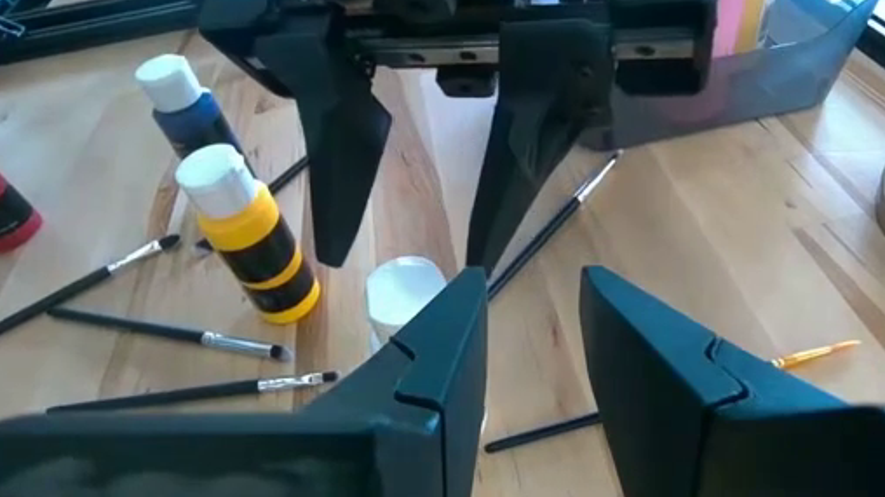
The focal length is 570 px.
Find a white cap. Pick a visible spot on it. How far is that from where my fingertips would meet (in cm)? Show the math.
Where the fingertips would meet: at (543, 287), depth ≈ 10.9 cm
White cap: at (216, 180), depth ≈ 23.1 cm
Ahead = object depth - fingertip depth = 23.1 - 10.9 = 12.2 cm
Right of the fingertips ≈ -12.2 cm
Down from the fingertips ≈ -2.3 cm
Straight-line distance = √(ahead² + right² + down²) = √(12.2² + (-12.2)² + (-2.3)²) = 17.4 cm
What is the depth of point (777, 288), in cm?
27.7
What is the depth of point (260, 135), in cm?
41.8
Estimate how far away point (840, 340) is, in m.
0.25
